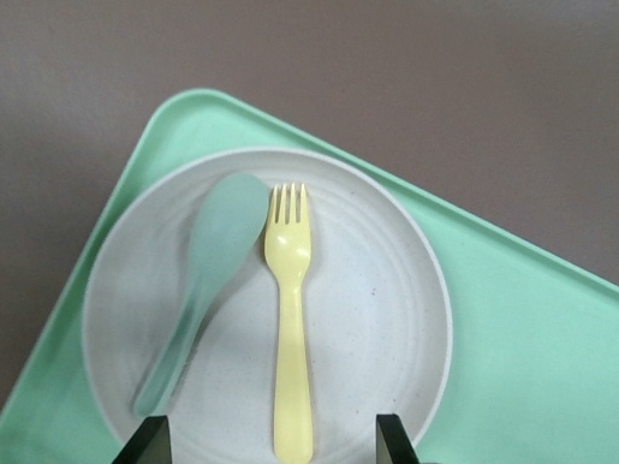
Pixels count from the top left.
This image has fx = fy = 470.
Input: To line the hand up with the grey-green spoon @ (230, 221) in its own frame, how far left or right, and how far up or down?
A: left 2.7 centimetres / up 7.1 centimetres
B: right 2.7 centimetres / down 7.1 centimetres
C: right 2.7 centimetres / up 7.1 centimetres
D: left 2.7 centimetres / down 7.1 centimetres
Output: A
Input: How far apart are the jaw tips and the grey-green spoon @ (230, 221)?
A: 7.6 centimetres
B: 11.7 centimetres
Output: B
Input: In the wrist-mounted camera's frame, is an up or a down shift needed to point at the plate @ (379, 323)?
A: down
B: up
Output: B
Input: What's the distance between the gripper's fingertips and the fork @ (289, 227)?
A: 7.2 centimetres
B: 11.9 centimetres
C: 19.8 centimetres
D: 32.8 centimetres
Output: B
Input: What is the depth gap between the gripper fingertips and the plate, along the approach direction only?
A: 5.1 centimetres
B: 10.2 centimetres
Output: B
